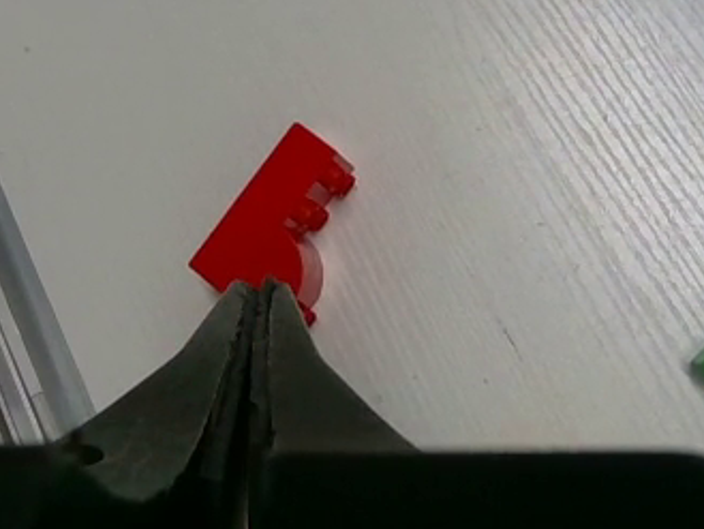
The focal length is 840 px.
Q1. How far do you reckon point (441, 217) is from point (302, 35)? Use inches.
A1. 3.6

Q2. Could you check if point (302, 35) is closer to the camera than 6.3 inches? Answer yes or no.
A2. no

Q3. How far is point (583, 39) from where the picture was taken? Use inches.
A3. 11.9

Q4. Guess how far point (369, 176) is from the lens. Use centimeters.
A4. 31.5

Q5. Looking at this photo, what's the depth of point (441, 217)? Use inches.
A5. 12.1

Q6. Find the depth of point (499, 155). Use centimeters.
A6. 30.5

